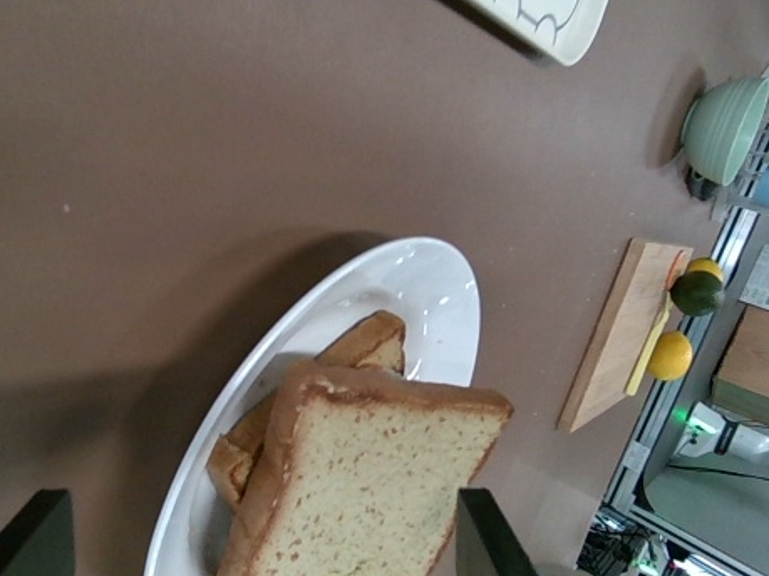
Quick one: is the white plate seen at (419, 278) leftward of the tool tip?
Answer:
no
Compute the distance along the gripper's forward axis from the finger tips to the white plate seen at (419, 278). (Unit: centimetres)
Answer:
14.0cm
